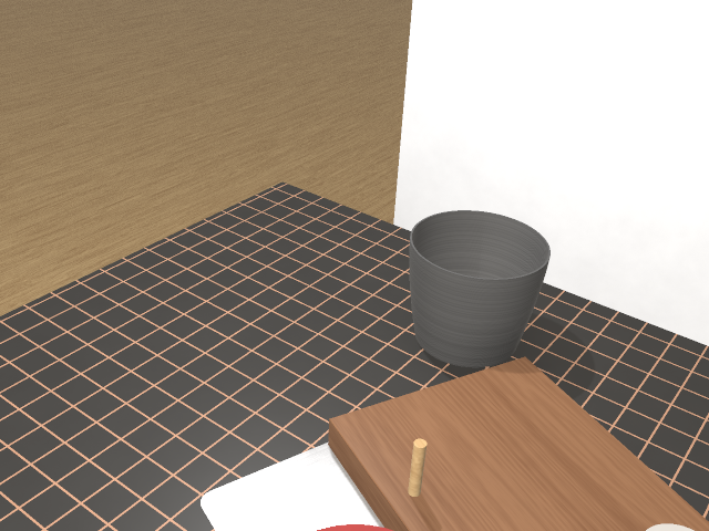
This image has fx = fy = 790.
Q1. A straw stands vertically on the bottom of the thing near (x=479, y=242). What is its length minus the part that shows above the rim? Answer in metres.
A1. 0.08 metres.

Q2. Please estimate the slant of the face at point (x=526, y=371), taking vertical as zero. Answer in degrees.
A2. 90°.

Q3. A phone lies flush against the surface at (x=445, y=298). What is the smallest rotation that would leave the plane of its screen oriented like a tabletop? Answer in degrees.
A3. 85°.

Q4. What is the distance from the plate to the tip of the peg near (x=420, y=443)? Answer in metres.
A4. 0.04 metres.

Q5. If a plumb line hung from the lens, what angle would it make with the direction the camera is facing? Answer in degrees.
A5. 59°.

